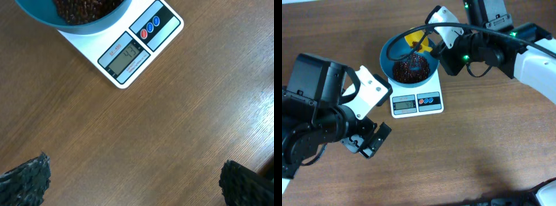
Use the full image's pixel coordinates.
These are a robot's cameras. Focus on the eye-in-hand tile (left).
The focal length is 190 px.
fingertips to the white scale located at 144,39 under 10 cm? no
